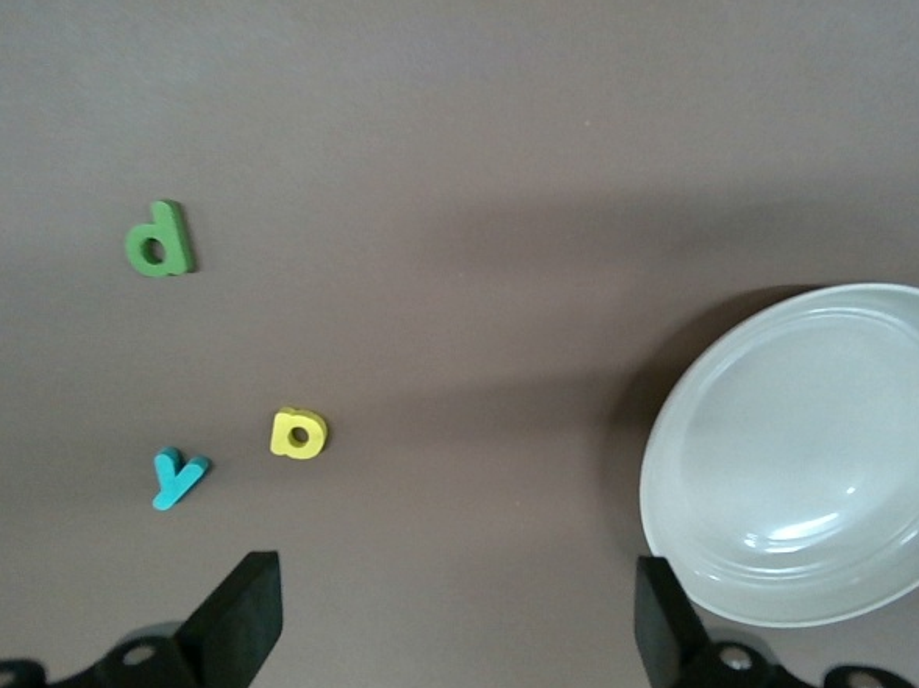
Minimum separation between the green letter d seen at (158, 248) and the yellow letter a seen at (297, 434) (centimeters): 7.6
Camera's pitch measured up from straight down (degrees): 19
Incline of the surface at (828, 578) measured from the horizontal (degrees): 23
